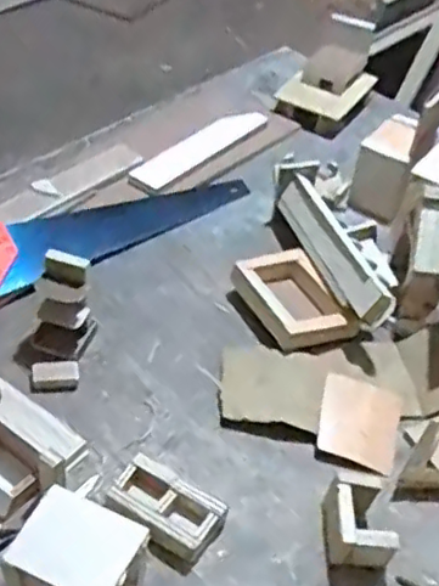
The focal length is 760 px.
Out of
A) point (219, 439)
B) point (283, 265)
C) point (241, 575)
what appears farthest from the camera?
point (283, 265)

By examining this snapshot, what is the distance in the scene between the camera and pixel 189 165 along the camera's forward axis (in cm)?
124.6

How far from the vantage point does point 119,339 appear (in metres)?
0.968

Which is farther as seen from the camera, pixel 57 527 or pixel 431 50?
pixel 431 50

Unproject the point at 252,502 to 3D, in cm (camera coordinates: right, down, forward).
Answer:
(3.6, 22.8, 80.7)

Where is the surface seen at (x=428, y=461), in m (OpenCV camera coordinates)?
(0.234, 0.191, 0.859)

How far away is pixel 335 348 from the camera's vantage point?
38.71 inches

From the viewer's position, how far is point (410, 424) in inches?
35.36

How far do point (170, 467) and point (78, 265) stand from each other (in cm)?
25.6

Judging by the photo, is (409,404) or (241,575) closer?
(241,575)

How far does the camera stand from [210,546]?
75.5cm

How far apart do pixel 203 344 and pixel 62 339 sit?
180 mm

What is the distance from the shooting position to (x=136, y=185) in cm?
119.1

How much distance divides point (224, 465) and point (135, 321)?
250 millimetres

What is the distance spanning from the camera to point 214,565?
2.436 feet

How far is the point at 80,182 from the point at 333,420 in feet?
1.801

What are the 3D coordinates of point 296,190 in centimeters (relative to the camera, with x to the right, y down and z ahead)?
(10.5, -14.1, 110.4)

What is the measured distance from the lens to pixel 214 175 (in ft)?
4.093

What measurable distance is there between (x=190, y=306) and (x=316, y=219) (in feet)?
0.689

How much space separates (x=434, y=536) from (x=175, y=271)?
0.498m

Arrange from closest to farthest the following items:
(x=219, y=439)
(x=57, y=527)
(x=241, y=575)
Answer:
1. (x=57, y=527)
2. (x=241, y=575)
3. (x=219, y=439)

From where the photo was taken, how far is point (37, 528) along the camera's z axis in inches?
23.65

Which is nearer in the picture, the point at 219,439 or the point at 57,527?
the point at 57,527
